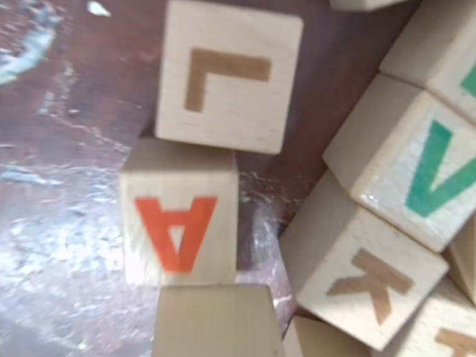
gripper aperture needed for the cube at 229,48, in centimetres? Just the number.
3.0
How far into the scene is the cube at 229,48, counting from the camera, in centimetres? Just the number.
9.5
